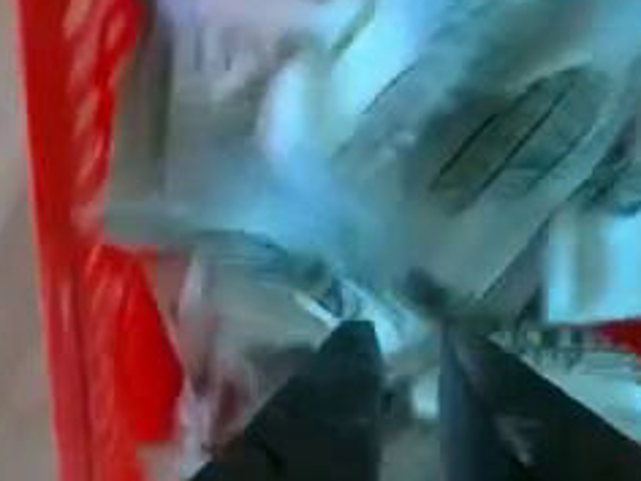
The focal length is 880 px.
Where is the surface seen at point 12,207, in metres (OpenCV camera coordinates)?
(-0.060, -0.006, 0.171)

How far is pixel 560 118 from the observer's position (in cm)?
12.7

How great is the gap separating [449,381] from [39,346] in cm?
11.4

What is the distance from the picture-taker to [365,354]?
0.096 meters

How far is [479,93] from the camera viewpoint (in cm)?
12.6

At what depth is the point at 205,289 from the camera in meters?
0.138

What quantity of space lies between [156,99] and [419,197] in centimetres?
4.2

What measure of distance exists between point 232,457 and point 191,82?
0.074m

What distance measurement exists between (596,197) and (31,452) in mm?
132

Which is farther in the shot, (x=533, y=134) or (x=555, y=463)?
(x=533, y=134)

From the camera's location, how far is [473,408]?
0.281 feet

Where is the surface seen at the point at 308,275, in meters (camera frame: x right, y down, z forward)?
(-0.002, 0.005, 0.134)

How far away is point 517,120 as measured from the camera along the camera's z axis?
0.416 feet

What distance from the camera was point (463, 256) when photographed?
13.1 cm

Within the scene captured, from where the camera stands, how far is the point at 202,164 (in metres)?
0.133

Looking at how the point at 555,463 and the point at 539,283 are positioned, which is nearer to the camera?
the point at 555,463

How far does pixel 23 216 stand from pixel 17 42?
1.33 inches

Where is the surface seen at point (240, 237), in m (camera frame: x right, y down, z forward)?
(-0.012, 0.000, 0.134)

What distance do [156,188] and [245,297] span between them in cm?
2.2

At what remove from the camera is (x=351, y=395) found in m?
0.084
